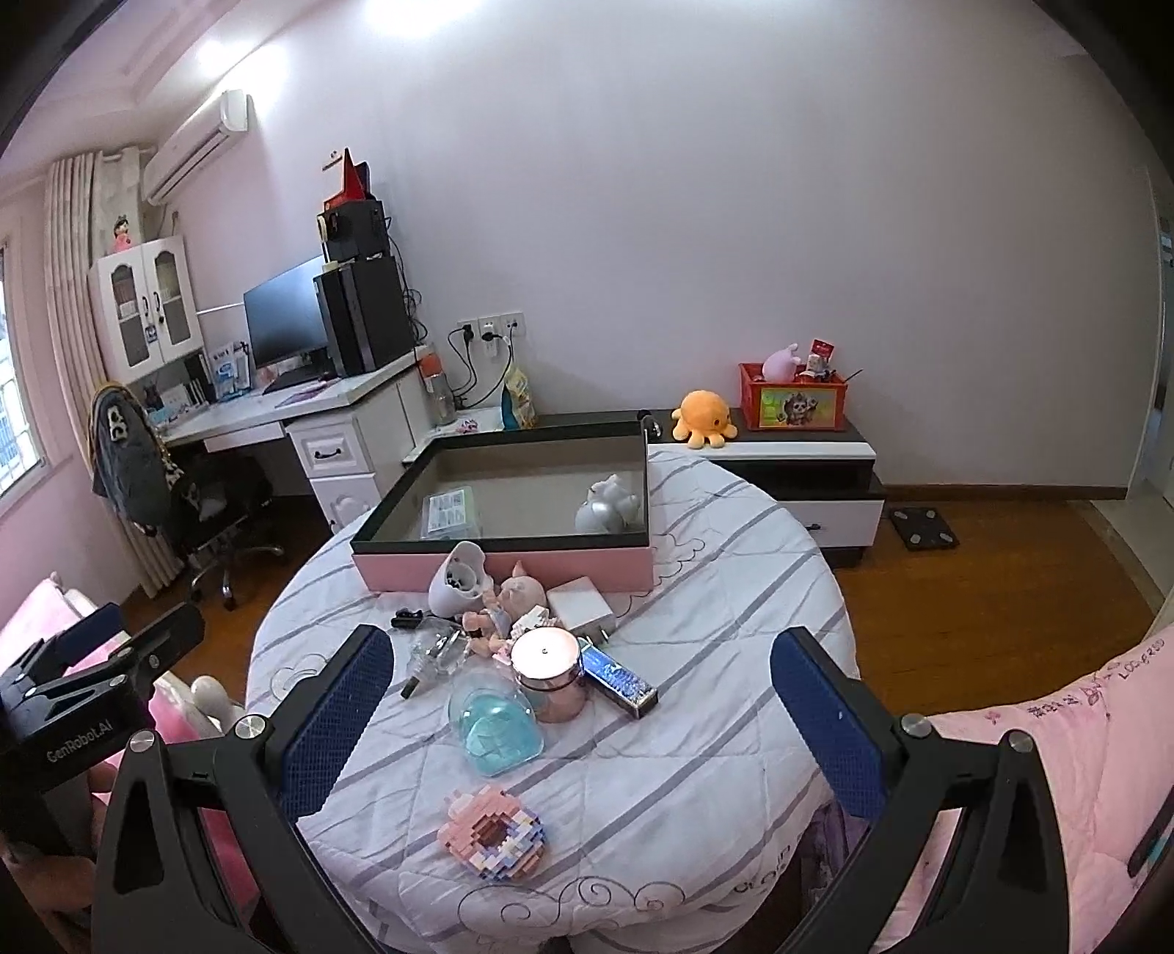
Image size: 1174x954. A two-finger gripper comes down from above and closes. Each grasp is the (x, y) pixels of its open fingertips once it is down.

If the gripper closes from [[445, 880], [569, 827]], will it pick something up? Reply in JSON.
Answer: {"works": true}

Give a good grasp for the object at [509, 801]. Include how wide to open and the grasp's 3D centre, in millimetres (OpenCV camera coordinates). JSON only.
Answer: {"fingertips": [[451, 875], [540, 797]], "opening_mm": 74, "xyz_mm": [-47, 190, 203]}

